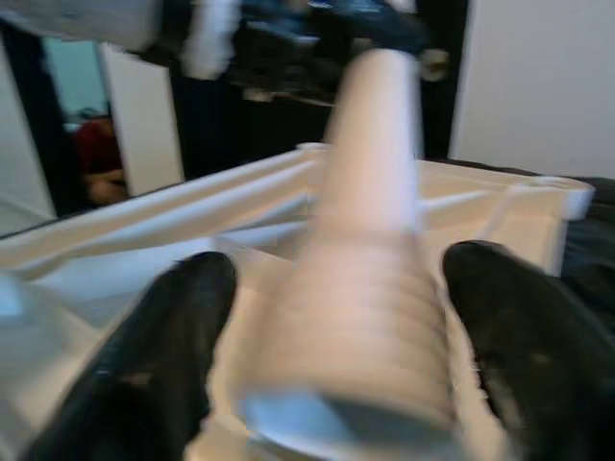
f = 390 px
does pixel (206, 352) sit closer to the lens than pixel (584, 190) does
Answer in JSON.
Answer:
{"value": true}
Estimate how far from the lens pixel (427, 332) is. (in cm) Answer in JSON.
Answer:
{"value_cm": 8.3}
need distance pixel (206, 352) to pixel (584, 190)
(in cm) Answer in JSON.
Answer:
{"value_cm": 42.7}
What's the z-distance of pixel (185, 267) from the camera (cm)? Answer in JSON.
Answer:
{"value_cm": 8.4}
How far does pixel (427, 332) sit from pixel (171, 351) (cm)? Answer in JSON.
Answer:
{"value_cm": 5.2}
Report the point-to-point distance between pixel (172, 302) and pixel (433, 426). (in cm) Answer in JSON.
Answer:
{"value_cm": 5.4}
